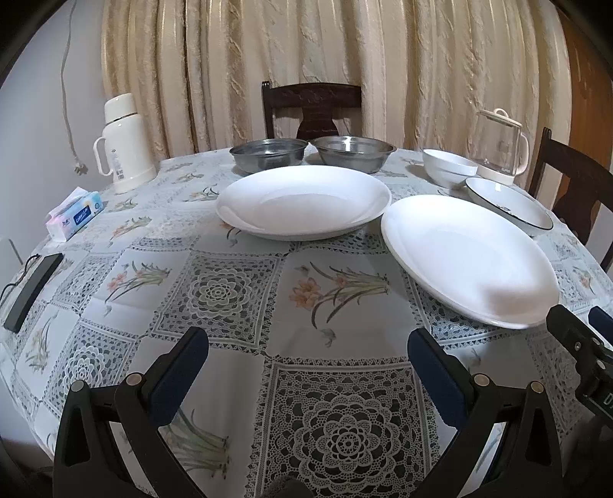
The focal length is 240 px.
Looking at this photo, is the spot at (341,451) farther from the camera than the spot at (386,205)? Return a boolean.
False
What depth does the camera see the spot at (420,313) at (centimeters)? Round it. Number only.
16
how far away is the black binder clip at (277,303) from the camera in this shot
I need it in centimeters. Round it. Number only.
No black binder clip in view.
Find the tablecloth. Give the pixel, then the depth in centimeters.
(230,291), 18 centimeters
